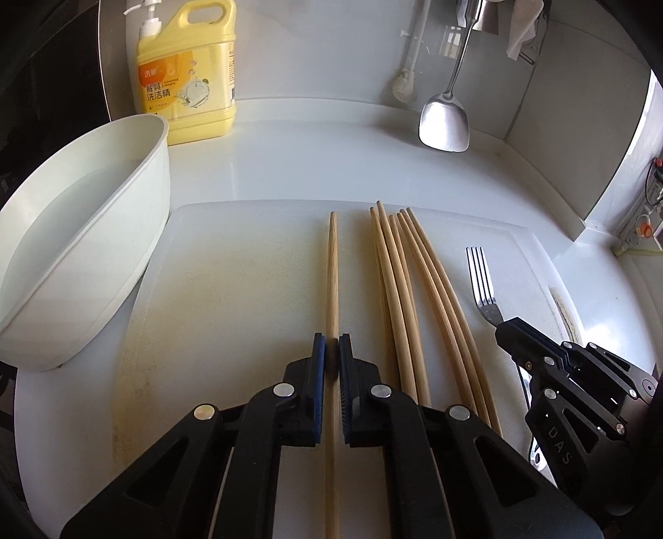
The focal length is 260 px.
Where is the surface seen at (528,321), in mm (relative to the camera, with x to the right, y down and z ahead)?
(159, 36, 158)

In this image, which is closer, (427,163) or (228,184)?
(228,184)

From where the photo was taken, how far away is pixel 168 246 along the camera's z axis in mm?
161

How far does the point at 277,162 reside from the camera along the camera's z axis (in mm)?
255

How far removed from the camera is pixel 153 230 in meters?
0.148

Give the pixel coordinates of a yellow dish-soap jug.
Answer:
[188, 70]

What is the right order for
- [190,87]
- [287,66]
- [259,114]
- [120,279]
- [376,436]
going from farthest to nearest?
[259,114], [287,66], [190,87], [120,279], [376,436]

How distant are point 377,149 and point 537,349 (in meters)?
0.299

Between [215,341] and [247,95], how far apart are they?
0.384 metres

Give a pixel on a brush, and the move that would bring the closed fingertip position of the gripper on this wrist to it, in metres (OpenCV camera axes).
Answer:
(404, 85), offset (0.118, -0.346, 0.182)

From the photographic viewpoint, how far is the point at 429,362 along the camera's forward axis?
0.429 feet

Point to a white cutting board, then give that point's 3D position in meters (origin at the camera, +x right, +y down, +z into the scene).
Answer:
[232, 265], at (-0.065, -0.008, 0.157)

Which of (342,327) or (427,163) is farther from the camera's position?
(427,163)

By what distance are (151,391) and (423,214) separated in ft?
0.798

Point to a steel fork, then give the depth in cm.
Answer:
(482, 286), 16.5 cm

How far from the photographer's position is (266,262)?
0.162 m

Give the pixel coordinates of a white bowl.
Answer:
(83, 232)

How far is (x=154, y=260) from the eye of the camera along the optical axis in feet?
0.497

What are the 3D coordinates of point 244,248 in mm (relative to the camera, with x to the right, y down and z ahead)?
(-59, -20, 167)

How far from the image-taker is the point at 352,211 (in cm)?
20.2

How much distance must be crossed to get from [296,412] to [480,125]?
56.7 centimetres

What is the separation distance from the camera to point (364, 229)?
0.624ft

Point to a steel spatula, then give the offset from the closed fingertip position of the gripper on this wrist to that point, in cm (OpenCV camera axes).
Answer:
(445,120), offset (17.5, -27.6, 17.7)
